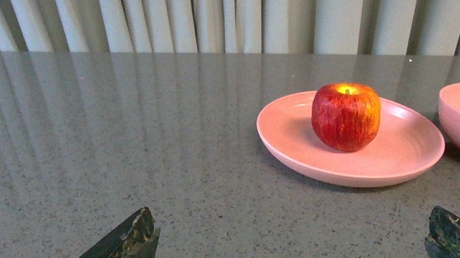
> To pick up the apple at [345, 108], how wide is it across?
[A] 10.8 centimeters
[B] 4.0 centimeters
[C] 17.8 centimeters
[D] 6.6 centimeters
D
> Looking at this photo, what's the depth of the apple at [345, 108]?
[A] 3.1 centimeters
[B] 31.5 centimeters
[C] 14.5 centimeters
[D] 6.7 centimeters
B
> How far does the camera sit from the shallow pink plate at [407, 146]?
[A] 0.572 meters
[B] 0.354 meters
B
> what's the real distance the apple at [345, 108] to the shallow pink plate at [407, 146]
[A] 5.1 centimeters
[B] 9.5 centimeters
B
